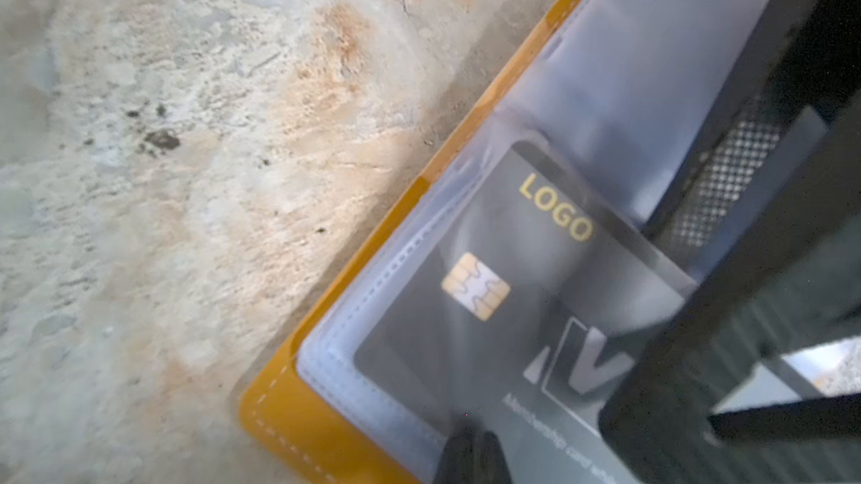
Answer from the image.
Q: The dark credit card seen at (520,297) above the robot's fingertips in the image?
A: yes
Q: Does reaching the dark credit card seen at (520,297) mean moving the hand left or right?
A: right
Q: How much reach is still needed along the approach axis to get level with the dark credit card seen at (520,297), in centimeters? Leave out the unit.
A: 1.4
